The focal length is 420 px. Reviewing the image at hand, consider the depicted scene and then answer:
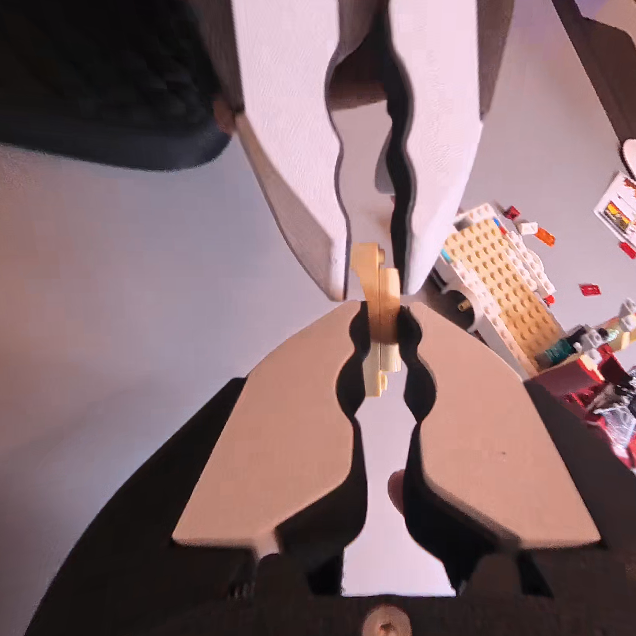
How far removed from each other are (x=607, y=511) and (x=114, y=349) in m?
0.192

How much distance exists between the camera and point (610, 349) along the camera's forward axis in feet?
0.692

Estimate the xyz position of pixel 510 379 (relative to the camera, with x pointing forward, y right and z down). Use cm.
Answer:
(8.8, 4.4, 1.4)

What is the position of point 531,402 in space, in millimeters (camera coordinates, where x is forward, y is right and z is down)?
(82, 45, 18)

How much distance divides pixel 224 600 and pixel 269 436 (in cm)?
3.0

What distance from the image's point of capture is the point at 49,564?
164 mm

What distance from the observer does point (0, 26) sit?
0.736ft

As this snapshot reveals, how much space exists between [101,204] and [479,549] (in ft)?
0.734

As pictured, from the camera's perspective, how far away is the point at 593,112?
0.396 metres

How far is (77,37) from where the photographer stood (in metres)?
0.234

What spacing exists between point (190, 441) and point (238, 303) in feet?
0.463

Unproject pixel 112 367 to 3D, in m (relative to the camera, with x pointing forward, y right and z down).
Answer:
(0.195, -0.084, 0.022)

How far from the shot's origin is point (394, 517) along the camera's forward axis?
196 millimetres

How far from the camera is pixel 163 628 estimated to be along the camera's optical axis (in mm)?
54

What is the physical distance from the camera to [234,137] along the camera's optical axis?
0.262m

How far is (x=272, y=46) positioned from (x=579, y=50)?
497mm

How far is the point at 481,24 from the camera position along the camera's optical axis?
0.120 metres
